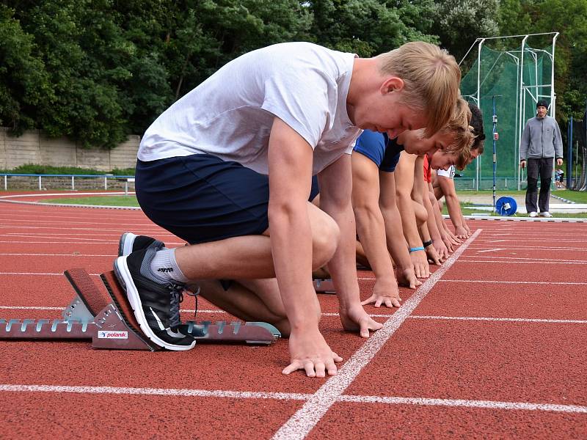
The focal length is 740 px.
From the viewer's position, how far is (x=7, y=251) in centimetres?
717

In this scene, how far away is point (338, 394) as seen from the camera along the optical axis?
228 centimetres

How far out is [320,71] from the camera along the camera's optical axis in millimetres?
2488

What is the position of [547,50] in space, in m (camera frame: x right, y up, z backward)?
(7.75, 5.19, -22.64)

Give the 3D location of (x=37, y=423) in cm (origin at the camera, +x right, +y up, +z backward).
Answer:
(-70, -56, -203)

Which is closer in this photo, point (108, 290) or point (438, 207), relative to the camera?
point (108, 290)

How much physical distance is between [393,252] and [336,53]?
2284mm

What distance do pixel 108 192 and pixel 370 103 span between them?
82.7ft

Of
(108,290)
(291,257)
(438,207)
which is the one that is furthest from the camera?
(438,207)

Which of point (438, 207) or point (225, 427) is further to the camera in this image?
point (438, 207)

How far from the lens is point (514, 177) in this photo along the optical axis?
2227 cm

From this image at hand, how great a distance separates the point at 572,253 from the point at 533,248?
0.49 meters

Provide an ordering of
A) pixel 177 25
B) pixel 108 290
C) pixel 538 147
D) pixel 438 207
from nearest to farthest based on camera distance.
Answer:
pixel 108 290
pixel 438 207
pixel 538 147
pixel 177 25

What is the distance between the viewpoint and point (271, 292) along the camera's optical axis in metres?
3.18

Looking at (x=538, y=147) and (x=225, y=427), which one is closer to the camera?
(x=225, y=427)

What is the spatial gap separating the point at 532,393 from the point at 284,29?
3269cm

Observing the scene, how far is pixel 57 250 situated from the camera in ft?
24.0

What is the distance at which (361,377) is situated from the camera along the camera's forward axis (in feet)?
8.17

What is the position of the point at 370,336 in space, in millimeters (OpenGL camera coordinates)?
(330, -500, -3188)

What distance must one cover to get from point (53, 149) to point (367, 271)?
26824mm

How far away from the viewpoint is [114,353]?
288 centimetres

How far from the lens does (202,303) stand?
4.25 meters

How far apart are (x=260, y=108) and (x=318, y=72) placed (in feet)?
0.90
